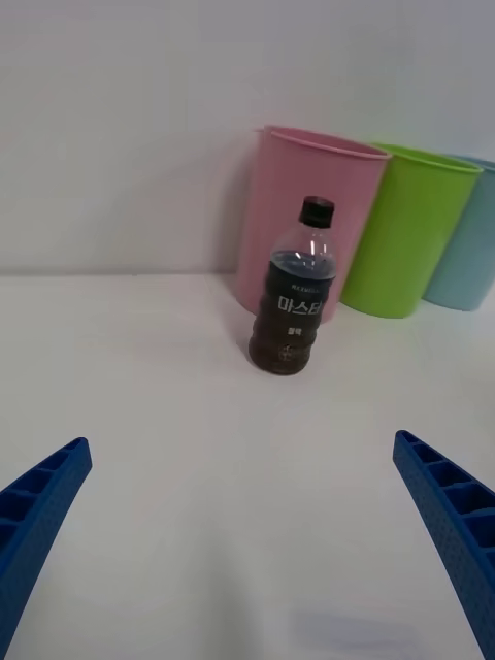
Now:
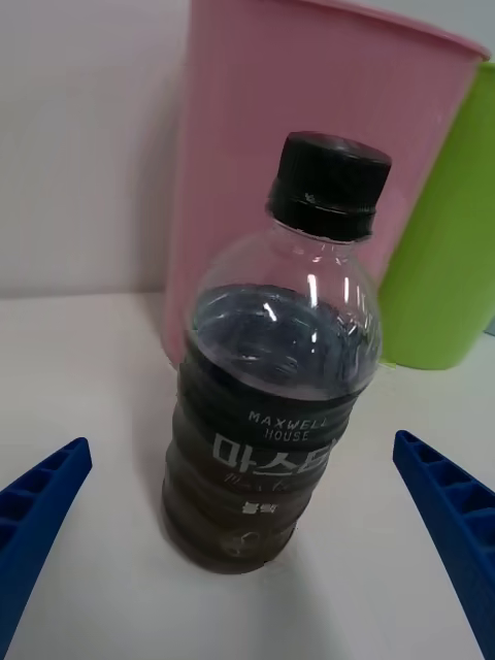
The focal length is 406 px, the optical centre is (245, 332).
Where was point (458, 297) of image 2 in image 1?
[399, 271]
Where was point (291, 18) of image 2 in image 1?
[305, 151]
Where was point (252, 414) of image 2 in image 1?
[293, 285]
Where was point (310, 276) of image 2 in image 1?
[312, 242]
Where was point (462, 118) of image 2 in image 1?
[390, 178]
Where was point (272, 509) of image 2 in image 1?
[299, 332]
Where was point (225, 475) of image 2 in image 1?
[282, 314]
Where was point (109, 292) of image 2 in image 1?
[202, 273]
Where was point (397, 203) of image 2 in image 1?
[354, 219]
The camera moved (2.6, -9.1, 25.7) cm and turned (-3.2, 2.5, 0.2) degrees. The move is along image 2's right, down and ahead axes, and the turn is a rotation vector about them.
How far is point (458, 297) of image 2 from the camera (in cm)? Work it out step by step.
In image 1: (399, 271)
Lens distortion: small
Corrected for the turn = (399, 271) rotated by (3.2, -2.5, -0.2) degrees = (380, 248)
Disparity in x = 380 - 458 = -78 px
Pixels from centre = 380 - 245 = 135 px
Depth = (focal length * move right - pixels from centre * move ahead) / disparity = (406 * 2.6 - 135 * 25.7) / (-78) = (1055.6 - 3469.5) / (-78) = -2413.9 / (-78) = 30.9 cm
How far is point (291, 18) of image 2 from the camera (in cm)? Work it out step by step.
In image 1: (305, 151)
Lens distortion: small
Corrected for the turn = (305, 151) rotated by (3.2, -2.5, -0.2) degrees = (288, 124)
Disparity in y = 124 - 18 = 106 px
Pixels from centre = 124 - 332 = -208 px
Depth = (focal length * move down - pixels from centre * move ahead) / disparity = (406 * (-9.1) - (-208) * 25.7) / 106 = (-3694.6 - (-5345.6)) / 106 = 1651 / 106 = 15.6 cm
